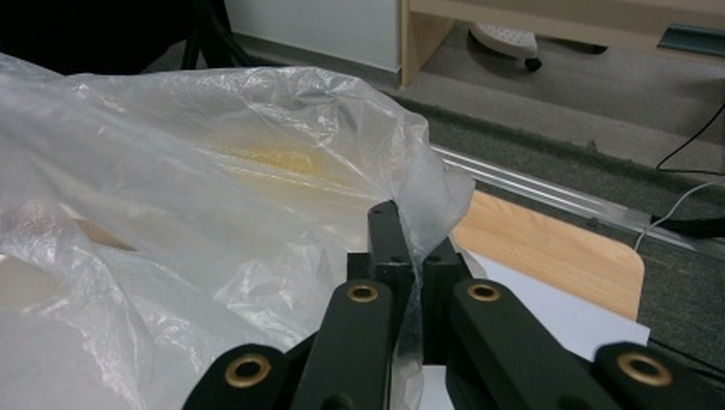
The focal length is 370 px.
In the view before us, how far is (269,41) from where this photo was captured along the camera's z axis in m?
1.76

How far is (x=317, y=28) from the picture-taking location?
155.3 cm

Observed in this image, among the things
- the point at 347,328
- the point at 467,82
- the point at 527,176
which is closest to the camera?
the point at 347,328

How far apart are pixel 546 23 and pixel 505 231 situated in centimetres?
101.7

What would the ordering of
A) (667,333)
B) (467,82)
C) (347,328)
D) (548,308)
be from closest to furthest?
(347,328) → (548,308) → (667,333) → (467,82)

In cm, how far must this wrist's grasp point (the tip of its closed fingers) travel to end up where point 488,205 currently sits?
35.1

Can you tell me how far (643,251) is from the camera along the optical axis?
40.31 inches

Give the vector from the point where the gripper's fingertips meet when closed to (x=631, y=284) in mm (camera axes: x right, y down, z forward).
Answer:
(255, 68, 247)

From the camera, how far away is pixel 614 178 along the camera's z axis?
1.17 m

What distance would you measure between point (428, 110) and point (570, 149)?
52.2 centimetres

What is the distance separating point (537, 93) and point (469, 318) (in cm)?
162.1

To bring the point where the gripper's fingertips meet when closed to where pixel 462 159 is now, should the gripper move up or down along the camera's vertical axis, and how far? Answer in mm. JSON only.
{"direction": "up", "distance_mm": 167}

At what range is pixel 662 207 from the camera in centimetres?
108.6

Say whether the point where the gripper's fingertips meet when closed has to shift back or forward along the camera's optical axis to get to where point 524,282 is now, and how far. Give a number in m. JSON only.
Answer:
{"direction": "forward", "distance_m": 0.239}

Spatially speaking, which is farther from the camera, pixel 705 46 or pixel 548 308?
pixel 705 46

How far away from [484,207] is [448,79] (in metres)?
1.27

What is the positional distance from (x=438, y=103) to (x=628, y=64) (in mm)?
828

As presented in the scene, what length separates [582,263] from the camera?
14.87 inches

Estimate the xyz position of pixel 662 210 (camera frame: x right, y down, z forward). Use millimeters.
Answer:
(886, 14, 1081)

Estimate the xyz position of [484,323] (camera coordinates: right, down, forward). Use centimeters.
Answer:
(2.1, 2.0, 6.2)

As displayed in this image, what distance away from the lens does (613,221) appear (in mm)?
1070

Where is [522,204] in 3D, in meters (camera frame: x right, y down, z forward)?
(0.495, -0.006, 1.135)

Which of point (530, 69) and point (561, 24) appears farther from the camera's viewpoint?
point (530, 69)

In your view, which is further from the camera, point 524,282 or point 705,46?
point 705,46

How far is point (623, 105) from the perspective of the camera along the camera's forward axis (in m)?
1.38

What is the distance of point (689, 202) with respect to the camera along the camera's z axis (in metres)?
1.08

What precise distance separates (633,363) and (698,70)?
2.00 metres
